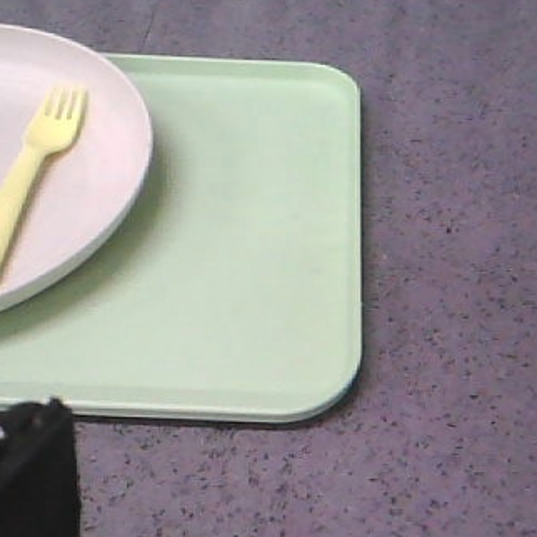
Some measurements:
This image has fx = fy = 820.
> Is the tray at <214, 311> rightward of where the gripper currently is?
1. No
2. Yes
1. No
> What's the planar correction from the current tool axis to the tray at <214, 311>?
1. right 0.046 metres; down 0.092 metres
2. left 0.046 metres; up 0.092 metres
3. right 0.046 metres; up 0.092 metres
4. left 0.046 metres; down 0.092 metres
4. left 0.046 metres; down 0.092 metres
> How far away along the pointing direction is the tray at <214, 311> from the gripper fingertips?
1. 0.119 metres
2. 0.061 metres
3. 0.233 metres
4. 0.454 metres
3. 0.233 metres
